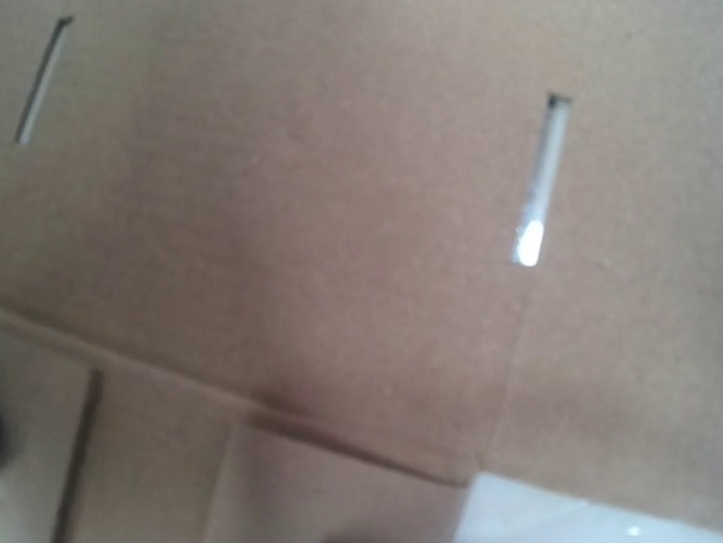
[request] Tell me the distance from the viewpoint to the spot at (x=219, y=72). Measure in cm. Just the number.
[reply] 10.5
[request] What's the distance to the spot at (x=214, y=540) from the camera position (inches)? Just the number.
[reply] 3.7
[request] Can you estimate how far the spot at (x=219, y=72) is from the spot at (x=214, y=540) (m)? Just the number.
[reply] 0.081
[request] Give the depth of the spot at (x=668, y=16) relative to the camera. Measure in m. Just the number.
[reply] 0.093
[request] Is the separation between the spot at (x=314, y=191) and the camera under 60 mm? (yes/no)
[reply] no
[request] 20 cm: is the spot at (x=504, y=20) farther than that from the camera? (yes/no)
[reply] no
